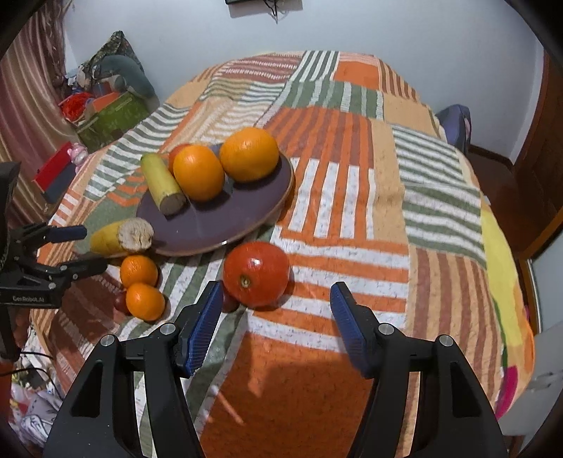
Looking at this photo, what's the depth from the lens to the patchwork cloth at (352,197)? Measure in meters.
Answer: ~0.205 meters
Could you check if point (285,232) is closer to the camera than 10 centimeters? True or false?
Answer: False
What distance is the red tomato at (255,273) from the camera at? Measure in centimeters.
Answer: ~13.3 centimeters
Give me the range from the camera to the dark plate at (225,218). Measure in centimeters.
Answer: ~21.4 centimeters
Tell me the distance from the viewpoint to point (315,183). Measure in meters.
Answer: ~0.219 meters
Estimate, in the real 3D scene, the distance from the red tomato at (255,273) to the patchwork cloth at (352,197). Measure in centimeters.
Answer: ~12.8 centimeters
